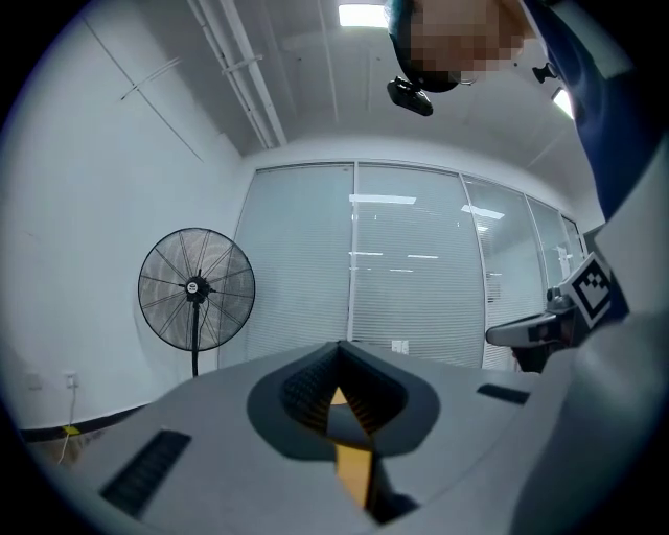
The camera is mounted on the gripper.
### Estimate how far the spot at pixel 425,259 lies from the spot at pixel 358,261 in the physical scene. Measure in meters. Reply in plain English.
I'd say 0.472 m.

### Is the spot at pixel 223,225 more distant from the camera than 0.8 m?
Yes

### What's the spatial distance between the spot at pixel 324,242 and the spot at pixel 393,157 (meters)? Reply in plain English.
1.001 m or so.

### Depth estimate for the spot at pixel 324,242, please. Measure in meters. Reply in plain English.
The camera is 1.079 m from the spot at pixel 324,242.

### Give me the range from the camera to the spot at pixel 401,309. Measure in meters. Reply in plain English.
I'd say 0.942 m.

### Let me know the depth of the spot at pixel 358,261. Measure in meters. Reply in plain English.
1.031 m or so.

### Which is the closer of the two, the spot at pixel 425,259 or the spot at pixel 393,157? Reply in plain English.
Should be the spot at pixel 425,259.

